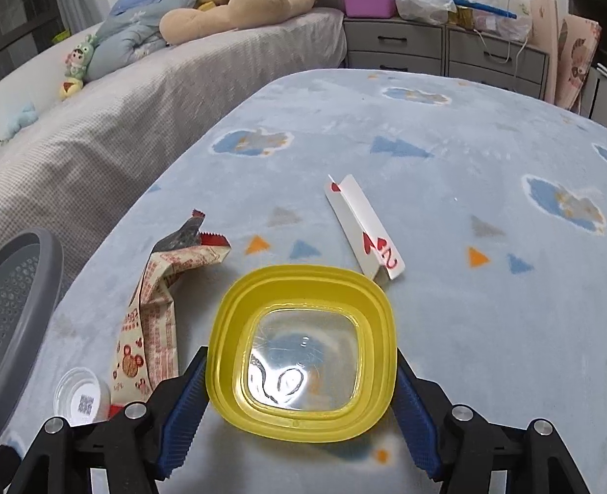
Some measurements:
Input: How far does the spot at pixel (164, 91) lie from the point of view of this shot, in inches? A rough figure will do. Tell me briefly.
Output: Along the camera's viewing axis, the spot at pixel (164, 91) is 20 in out.
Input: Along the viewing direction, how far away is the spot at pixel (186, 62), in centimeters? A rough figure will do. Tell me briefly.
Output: The spot at pixel (186, 62) is at a depth of 54 cm.
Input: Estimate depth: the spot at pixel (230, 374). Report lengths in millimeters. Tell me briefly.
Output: From the viewpoint of this photo, the spot at pixel (230, 374) is 113 mm away.
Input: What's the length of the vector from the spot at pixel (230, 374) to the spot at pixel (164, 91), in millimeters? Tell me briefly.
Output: distance from the spot at pixel (230, 374) to the spot at pixel (164, 91) is roughly 588 mm
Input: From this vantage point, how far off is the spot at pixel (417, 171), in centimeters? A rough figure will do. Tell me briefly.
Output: The distance from the camera to the spot at pixel (417, 171) is 22 cm.
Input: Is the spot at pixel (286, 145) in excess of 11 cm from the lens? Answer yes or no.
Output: Yes
